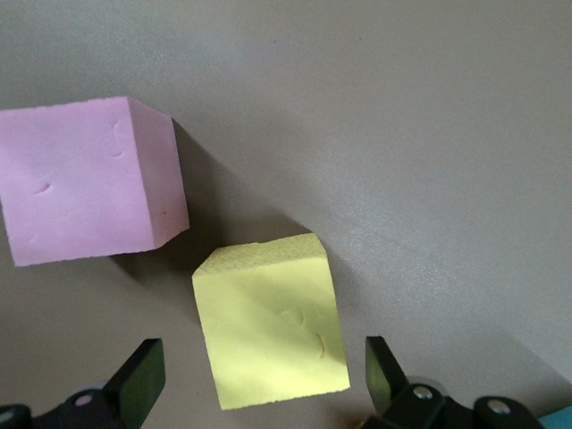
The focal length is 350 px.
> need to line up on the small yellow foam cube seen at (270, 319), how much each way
right 3 millimetres; up 17 millimetres
